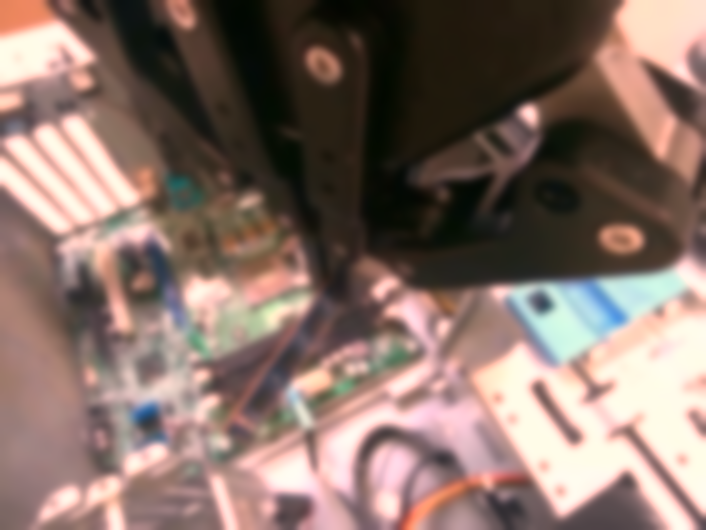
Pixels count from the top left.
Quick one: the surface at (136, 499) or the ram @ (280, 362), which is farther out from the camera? the surface at (136, 499)
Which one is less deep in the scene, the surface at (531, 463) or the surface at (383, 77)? the surface at (383, 77)
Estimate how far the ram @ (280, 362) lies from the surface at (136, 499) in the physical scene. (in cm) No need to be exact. around 12 centimetres
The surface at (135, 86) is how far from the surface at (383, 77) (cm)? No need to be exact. around 6 centimetres
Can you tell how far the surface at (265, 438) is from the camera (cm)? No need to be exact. around 32 centimetres
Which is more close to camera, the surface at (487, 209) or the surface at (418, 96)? the surface at (418, 96)
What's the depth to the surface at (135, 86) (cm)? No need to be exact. around 9 centimetres
